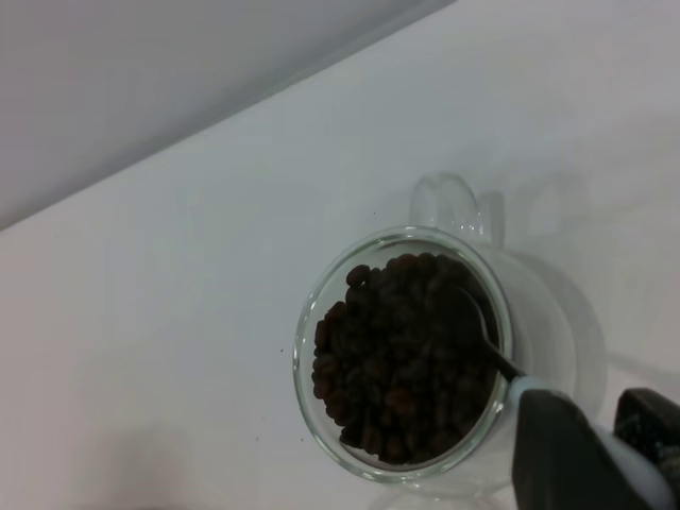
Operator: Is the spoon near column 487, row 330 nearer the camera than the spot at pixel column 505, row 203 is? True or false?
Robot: True
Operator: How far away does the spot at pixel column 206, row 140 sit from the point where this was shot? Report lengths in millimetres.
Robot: 437
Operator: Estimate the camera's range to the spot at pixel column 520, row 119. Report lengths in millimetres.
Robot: 296
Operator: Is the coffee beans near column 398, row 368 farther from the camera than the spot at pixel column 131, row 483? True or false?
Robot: False
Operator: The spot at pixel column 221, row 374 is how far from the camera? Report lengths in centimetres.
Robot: 37.5
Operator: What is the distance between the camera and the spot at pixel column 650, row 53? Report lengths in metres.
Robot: 0.266
